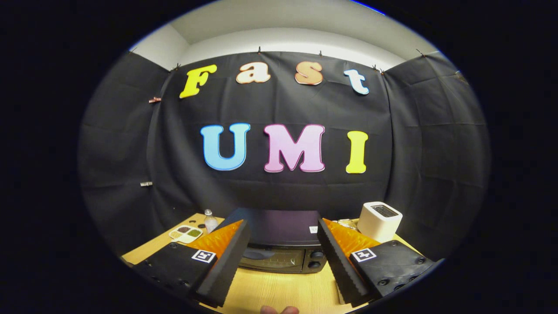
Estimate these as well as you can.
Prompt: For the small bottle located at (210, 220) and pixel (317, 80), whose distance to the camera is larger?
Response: pixel (317, 80)

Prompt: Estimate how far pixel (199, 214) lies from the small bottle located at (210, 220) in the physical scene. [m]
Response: roughly 0.38 metres

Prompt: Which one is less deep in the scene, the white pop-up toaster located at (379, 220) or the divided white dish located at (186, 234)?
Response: the white pop-up toaster

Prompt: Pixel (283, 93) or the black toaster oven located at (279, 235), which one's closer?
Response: the black toaster oven located at (279, 235)

